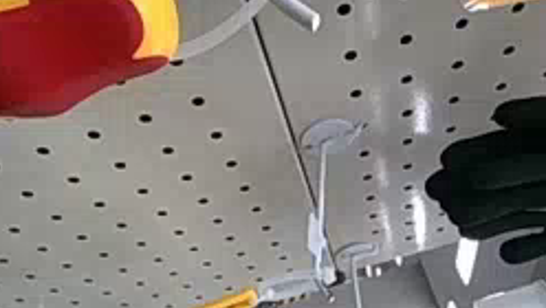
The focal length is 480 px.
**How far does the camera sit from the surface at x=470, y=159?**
9.0 inches

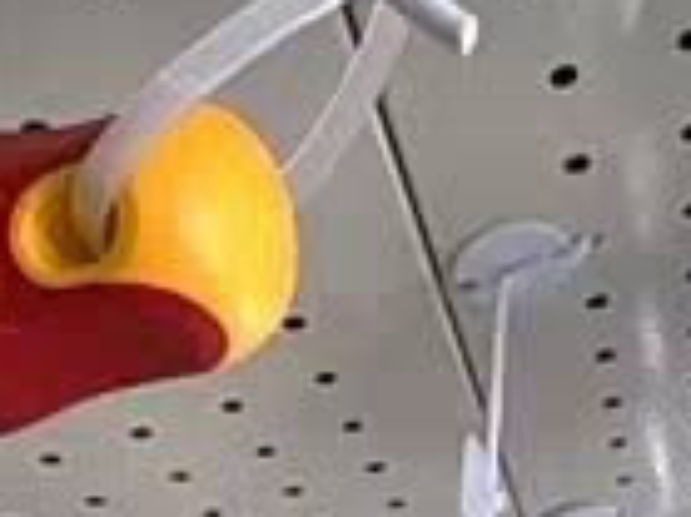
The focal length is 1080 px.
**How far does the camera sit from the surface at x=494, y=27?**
9.1 inches

